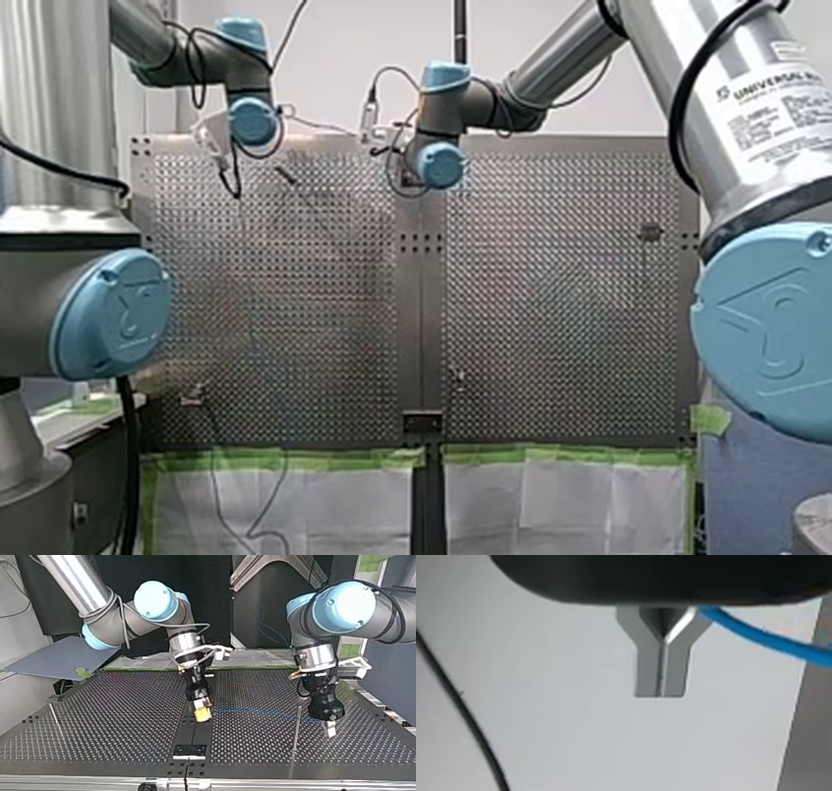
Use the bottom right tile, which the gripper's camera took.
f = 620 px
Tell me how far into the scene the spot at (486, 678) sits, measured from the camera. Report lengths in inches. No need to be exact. Approximately 51 inches.
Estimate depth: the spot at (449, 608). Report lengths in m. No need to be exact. I'd estimate 1.47 metres.
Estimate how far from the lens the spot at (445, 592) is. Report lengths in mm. That's 1519 millimetres.
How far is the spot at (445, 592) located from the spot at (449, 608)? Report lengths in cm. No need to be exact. Roughly 7 centimetres.
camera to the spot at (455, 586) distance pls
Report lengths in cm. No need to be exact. Roughly 152 centimetres from the viewpoint.
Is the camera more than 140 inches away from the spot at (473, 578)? no
